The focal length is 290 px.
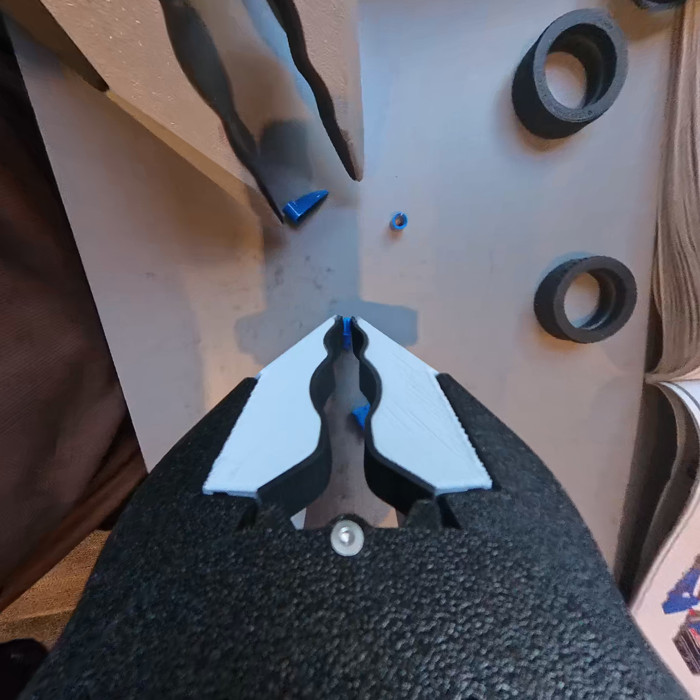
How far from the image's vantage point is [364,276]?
151 mm

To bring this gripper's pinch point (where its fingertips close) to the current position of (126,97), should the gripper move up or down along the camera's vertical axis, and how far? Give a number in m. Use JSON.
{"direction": "up", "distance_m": 0.057}

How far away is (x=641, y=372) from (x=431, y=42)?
201mm

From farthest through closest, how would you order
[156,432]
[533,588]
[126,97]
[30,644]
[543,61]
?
[30,644] → [156,432] → [543,61] → [126,97] → [533,588]

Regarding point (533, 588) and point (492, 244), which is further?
point (492, 244)

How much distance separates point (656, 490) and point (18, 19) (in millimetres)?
330

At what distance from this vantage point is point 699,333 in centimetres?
13.8

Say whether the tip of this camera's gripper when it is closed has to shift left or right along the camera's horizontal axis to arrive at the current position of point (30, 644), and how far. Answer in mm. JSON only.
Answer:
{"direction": "left", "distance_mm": 230}

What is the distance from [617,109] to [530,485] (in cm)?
18.6

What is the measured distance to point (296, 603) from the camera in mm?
44

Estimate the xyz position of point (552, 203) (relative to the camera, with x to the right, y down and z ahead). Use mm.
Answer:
(102, -74, 148)

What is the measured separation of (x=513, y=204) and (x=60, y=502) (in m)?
0.26

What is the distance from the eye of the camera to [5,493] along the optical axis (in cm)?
11.7

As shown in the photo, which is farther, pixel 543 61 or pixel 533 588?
pixel 543 61

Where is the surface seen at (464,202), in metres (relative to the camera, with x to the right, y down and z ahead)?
(0.057, -0.073, 0.146)

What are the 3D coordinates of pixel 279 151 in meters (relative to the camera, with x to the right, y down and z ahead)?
(-0.033, -0.094, 0.138)

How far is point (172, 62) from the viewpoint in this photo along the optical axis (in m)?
0.08

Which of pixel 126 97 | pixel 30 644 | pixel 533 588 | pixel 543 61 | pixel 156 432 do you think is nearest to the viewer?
pixel 533 588

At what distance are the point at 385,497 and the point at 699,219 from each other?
0.19 meters

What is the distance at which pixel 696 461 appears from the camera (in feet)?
0.51

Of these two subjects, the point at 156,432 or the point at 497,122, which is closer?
the point at 497,122

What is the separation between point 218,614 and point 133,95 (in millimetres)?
124

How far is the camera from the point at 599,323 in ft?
0.50

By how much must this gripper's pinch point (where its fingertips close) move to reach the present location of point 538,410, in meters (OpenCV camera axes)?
(0.108, 0.049, 0.015)

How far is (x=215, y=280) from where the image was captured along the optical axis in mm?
148

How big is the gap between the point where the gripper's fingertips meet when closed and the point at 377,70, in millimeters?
116

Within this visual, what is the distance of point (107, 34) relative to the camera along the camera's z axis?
0.241 feet
